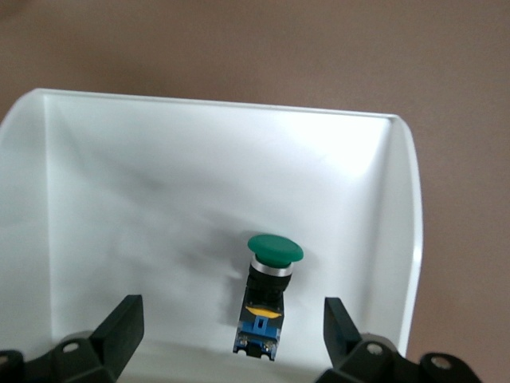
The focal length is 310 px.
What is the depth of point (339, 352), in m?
0.120
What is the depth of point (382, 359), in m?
0.099
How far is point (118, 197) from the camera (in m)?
0.236
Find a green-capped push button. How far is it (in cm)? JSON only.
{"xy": [276, 251], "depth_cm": 21.1}
